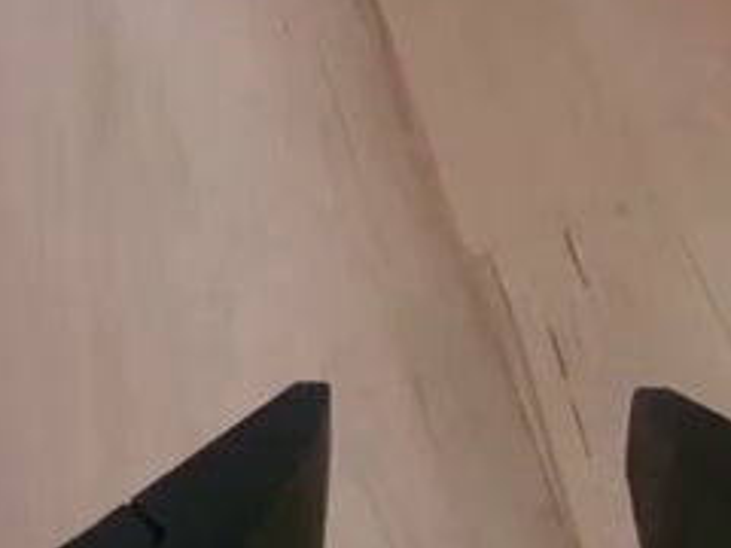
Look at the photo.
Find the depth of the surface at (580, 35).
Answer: around 9.1 inches
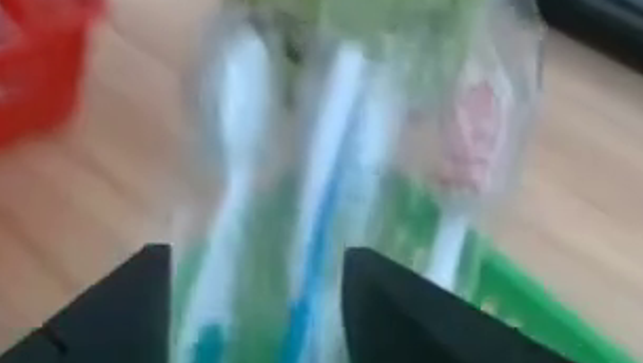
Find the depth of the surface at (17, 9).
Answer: around 10.2 inches
